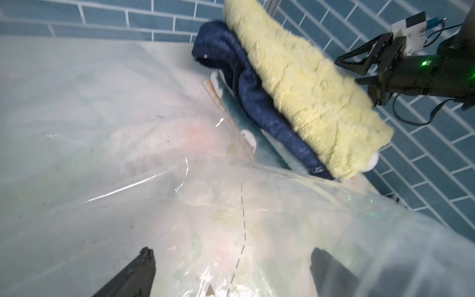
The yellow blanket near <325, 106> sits 0.26 metres from the gripper's fingertips.
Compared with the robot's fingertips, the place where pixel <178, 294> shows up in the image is lower.
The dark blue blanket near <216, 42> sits 0.31 metres from the gripper's fingertips.
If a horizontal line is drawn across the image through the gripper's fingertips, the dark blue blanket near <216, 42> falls above it.
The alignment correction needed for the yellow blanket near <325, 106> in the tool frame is 0.15 metres right and 0.04 metres up.
